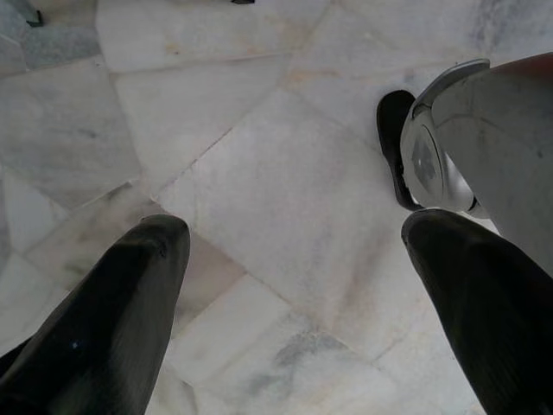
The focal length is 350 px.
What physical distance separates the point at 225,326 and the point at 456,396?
1.519 feet

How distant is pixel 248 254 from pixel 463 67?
509mm

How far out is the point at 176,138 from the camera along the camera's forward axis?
2.129 ft

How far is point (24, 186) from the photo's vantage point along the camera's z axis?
0.739 metres

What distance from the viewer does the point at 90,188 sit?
70.6 centimetres

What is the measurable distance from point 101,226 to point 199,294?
9.66 inches

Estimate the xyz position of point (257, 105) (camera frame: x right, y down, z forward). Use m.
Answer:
(-0.040, -0.179, 0.615)

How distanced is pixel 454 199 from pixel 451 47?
43.7 centimetres

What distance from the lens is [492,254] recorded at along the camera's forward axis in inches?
2.74

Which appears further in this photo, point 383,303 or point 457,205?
point 383,303

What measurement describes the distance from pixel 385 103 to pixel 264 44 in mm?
226

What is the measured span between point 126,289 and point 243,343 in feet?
2.300

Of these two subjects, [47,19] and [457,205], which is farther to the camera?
[47,19]

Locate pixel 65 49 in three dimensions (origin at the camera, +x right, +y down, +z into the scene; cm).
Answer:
(-40.5, -29.8, 65.5)

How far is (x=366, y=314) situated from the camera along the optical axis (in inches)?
25.87

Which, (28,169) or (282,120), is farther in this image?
(28,169)

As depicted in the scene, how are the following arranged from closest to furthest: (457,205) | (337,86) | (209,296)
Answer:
1. (457,205)
2. (337,86)
3. (209,296)

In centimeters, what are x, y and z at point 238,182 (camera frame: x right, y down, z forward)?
(-7.7, -4.7, 64.7)

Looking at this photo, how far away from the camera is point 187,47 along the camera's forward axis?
2.008 ft

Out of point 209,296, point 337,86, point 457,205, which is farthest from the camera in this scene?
point 209,296

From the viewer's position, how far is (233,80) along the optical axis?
61.2cm

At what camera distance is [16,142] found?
28.31 inches

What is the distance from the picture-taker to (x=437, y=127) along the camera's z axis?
0.712ft
